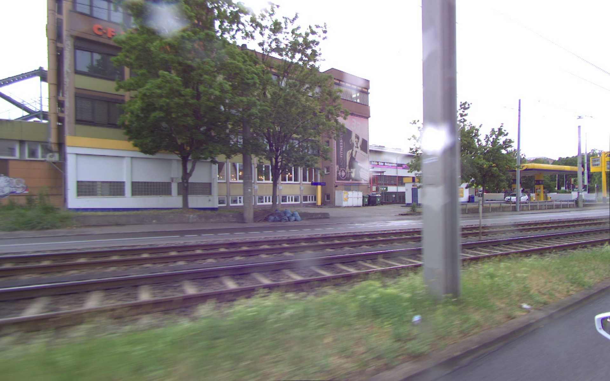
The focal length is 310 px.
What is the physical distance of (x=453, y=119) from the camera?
13.5ft

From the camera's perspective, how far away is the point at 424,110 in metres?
4.09

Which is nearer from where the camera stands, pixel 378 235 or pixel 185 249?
pixel 185 249

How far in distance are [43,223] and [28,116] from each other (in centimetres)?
1755

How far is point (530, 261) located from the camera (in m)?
5.94

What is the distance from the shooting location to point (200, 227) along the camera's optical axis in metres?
16.5

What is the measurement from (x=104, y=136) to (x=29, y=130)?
5734 mm

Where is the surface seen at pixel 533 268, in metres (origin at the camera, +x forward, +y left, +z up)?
(5.28, -3.83, -1.23)

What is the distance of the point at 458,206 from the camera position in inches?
162

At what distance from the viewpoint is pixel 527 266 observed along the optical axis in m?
5.41

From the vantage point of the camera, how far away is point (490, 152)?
33134 millimetres

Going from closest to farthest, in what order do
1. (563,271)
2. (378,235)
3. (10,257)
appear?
(563,271)
(10,257)
(378,235)

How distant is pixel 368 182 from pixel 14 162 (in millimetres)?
35180

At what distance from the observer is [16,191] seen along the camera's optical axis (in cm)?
2152

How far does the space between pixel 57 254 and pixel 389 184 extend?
191 ft

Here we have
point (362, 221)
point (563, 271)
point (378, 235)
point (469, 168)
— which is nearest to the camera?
point (563, 271)

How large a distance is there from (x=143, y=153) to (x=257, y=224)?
35.9 ft

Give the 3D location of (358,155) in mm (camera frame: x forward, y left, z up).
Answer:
(41109, -6772, 4666)

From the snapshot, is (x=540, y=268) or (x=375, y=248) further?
(x=375, y=248)

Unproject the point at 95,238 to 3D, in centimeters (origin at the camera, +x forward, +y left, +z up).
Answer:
(1207, 819, -169)

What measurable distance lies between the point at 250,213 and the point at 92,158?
444 inches

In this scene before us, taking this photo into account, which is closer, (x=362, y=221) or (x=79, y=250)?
(x=79, y=250)

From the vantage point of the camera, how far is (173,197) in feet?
78.4
